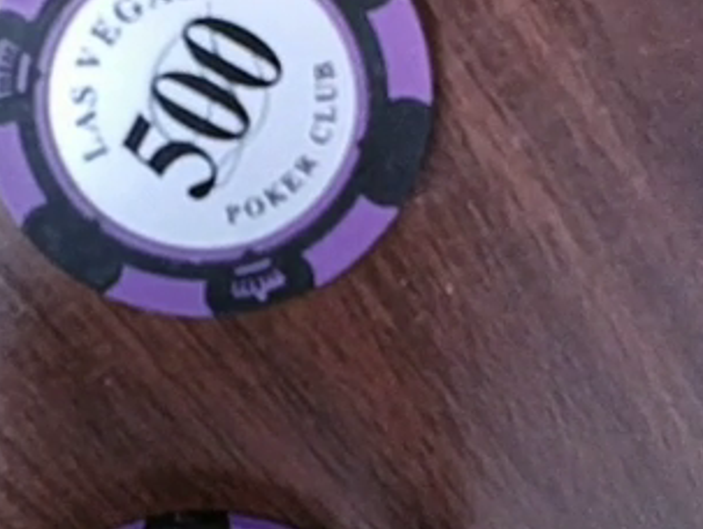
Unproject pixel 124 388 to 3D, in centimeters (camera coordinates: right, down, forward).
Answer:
(-2.3, 1.3, 7.8)

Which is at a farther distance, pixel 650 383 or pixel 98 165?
pixel 650 383

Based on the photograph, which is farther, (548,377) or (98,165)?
(548,377)

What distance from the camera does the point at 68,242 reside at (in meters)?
0.067

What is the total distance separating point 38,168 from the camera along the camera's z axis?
0.064 meters

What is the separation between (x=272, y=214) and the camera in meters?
0.069

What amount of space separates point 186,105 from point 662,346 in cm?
5.9

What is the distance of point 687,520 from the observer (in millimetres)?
101

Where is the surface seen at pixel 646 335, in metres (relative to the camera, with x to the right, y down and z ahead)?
(0.034, 0.008, 0.086)

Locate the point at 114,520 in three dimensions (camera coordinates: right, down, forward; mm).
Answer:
(-27, 30, 85)

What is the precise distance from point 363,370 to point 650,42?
1.73 inches

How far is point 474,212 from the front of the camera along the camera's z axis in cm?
7.6

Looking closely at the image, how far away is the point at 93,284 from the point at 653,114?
0.057 metres

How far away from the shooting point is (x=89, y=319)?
7.4 cm

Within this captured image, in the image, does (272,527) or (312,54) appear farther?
(272,527)

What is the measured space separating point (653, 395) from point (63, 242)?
68 mm

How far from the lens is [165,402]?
7.9 cm

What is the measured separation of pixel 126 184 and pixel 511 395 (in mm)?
47

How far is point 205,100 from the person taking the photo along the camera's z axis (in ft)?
0.211

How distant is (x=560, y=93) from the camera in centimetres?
7.2

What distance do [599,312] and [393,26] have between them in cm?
3.9
